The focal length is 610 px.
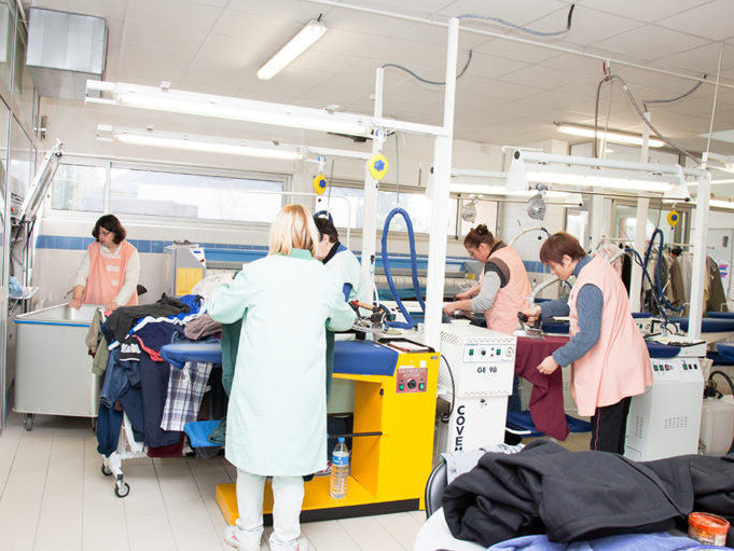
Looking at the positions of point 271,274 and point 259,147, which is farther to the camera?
point 259,147

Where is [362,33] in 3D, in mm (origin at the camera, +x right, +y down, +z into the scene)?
(-31, -1740, 4410)

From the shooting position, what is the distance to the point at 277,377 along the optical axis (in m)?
2.43

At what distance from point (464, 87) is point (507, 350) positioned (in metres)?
3.17

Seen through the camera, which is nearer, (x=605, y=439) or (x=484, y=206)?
(x=605, y=439)

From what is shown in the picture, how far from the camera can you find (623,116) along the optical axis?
6.27 meters

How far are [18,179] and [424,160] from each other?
506 centimetres

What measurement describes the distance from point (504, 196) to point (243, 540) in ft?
21.0

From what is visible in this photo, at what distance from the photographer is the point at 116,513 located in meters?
2.95

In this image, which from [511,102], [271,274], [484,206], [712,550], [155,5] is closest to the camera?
[712,550]

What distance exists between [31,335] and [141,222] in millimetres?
2839

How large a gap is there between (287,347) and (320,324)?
174mm

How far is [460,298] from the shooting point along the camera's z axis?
19.2 feet

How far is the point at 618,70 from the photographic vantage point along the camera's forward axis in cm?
489

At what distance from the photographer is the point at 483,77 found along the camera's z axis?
528cm

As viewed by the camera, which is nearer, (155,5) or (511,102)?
(155,5)

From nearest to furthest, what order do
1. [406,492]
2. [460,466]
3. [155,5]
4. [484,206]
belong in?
[460,466]
[406,492]
[155,5]
[484,206]

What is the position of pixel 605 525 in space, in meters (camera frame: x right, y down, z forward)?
(0.39, 0.41, 1.01)

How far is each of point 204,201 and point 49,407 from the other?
348 centimetres

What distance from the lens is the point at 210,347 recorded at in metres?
2.79

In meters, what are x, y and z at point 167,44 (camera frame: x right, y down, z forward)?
(-1.59, -1.84, 4.86)

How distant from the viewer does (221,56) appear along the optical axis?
510 centimetres

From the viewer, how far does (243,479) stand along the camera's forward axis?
259 centimetres
